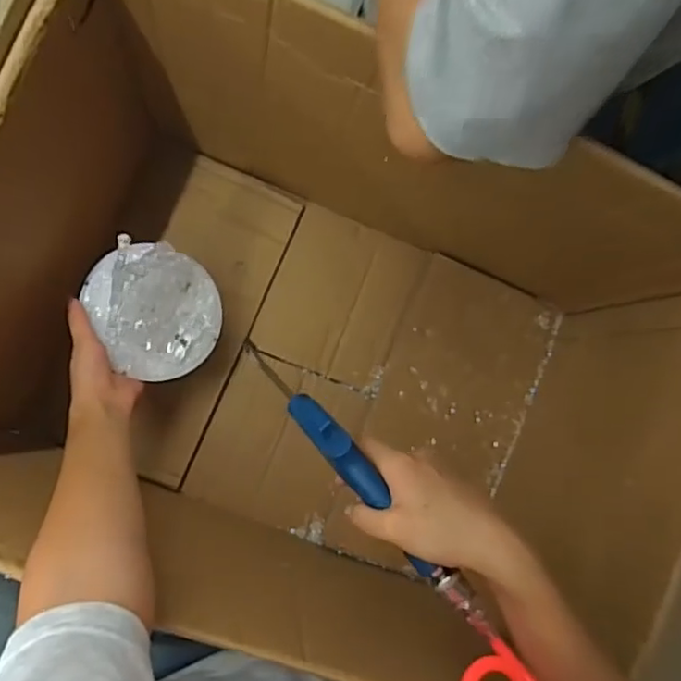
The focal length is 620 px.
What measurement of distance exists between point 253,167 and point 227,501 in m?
0.39

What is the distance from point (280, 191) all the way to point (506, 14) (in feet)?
1.44

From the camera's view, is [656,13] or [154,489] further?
[154,489]

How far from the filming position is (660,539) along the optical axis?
0.47 meters

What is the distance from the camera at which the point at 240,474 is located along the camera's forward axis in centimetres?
71.3

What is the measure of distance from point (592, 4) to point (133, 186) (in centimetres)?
51.0

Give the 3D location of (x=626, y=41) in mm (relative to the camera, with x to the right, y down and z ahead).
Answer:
(143, -150, 334)

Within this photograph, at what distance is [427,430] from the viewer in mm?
735

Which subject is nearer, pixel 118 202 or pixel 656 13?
pixel 656 13

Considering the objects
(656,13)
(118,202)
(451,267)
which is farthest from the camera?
(451,267)

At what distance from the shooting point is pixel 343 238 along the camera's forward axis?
2.451 ft

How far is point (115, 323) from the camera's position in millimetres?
577

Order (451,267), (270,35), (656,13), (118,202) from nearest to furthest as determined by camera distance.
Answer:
(656,13)
(270,35)
(118,202)
(451,267)

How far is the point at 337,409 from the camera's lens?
2.402 feet

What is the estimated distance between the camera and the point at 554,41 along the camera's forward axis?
0.31 m

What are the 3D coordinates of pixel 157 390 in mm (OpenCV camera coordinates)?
(-207, 58, 677)

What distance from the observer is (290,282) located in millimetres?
731

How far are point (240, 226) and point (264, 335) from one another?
0.415 feet

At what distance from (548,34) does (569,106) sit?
7.2 centimetres

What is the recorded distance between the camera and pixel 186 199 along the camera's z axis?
0.70 m

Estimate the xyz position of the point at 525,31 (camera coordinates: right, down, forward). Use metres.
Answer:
(0.086, -0.145, 0.311)

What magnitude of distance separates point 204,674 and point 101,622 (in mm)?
213

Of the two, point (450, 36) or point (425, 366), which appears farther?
point (425, 366)
